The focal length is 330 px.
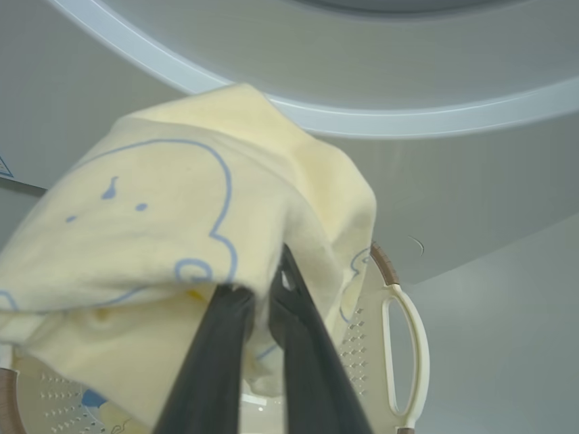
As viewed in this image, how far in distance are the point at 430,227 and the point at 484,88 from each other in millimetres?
158

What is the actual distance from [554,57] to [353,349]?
11.32 inches

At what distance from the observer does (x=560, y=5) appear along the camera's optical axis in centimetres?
17.7

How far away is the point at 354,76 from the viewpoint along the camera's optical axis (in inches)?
8.82

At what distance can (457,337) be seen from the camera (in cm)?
50.9

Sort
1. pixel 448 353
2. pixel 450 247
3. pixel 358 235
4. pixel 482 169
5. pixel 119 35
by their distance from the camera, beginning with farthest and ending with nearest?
pixel 448 353 > pixel 450 247 > pixel 482 169 > pixel 119 35 > pixel 358 235

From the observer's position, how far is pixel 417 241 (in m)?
0.377

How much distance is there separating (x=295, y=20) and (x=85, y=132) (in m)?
0.194

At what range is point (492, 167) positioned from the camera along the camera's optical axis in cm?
26.2

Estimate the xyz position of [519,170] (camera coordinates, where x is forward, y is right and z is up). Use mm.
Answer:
(263, 175, 36)

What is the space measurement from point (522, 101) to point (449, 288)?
15.26 inches

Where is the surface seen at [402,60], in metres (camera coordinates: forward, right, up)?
(0.212, 0.072, 0.100)

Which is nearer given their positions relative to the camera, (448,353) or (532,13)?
(532,13)

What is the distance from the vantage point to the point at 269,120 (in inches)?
5.63

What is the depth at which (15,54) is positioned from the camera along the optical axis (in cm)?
19.9

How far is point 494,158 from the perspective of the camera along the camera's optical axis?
0.254 m

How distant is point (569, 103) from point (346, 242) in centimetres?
18.6

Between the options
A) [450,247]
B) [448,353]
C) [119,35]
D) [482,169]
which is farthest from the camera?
[448,353]

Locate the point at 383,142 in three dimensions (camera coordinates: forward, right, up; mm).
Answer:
(249, 69, 55)

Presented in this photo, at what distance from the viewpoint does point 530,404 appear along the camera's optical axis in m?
0.507

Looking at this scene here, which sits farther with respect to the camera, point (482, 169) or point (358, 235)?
point (482, 169)

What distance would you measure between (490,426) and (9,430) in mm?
535

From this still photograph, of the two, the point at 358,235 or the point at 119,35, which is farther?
the point at 119,35
